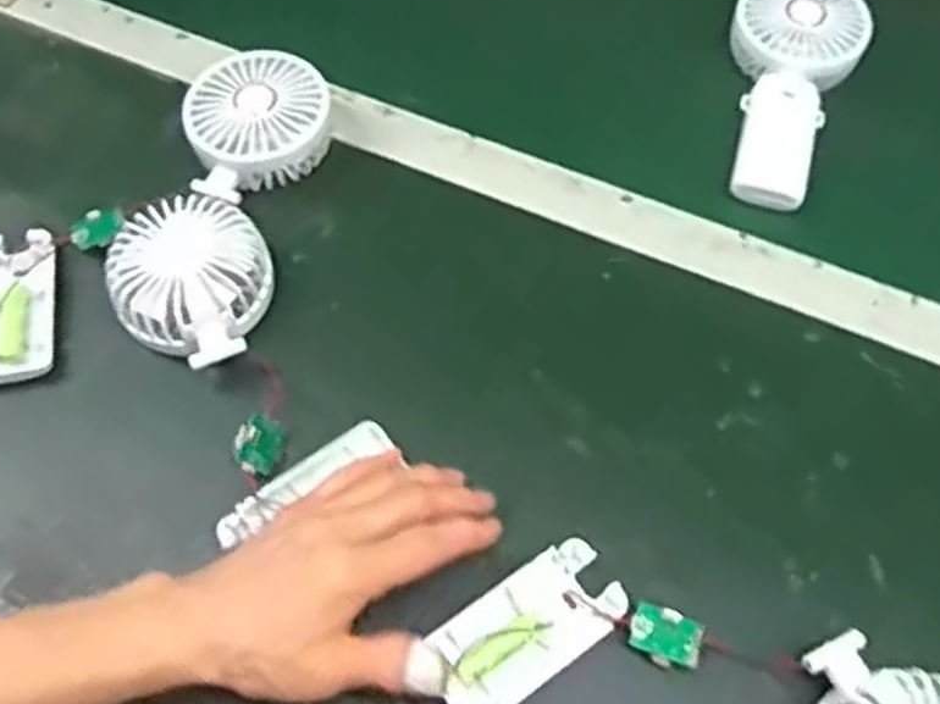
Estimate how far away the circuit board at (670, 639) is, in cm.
44.3
